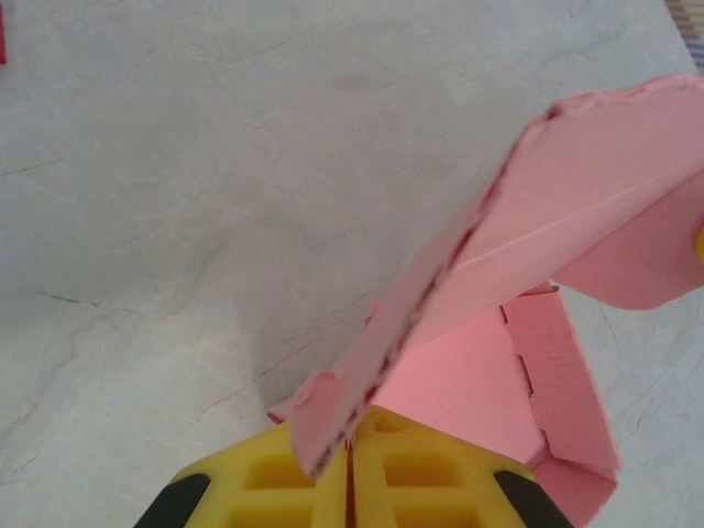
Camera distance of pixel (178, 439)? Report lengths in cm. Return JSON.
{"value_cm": 18.1}

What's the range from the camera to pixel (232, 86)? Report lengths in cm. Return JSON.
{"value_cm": 22.8}

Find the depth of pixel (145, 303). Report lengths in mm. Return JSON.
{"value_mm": 188}

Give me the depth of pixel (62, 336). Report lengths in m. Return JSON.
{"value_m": 0.173}

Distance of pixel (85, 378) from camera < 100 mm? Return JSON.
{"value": false}

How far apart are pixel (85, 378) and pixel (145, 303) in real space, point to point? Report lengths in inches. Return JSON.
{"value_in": 1.5}

